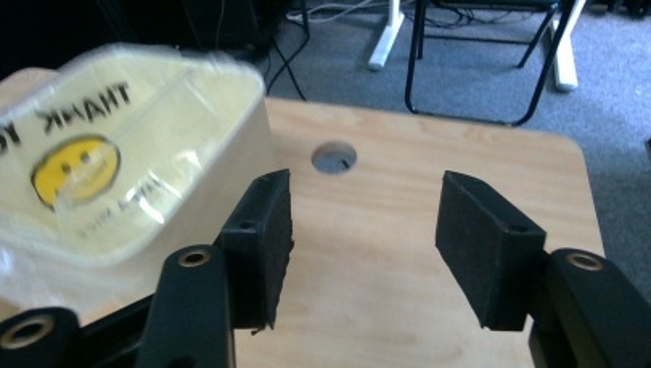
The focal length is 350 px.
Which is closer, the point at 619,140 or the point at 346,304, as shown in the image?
the point at 346,304

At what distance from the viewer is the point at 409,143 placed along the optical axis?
382 millimetres

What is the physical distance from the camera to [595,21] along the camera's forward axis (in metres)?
1.576

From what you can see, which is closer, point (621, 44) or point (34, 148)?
point (34, 148)

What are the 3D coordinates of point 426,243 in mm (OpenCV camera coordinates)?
(89, 52, 304)

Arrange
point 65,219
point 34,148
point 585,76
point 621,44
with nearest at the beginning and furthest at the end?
1. point 34,148
2. point 65,219
3. point 585,76
4. point 621,44

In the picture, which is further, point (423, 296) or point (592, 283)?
point (423, 296)

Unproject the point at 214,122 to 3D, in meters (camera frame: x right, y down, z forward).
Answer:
(-0.091, -0.050, 0.289)

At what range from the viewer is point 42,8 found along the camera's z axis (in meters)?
1.235

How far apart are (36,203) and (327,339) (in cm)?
23.5

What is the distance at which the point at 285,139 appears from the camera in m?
0.406

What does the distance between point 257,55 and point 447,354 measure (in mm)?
1662

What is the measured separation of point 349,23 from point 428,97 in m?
0.719

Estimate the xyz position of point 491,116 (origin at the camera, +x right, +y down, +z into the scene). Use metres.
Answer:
(0.603, -0.246, 1.257)

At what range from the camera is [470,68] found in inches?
57.16

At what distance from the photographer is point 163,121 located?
31.3 cm

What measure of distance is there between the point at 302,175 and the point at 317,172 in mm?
16

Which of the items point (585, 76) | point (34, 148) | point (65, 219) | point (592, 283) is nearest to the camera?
point (592, 283)

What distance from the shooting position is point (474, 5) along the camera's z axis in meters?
0.999

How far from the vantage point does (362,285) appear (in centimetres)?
28.5

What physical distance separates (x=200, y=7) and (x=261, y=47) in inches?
14.31

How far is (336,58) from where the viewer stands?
1609mm

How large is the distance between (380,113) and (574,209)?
0.727ft
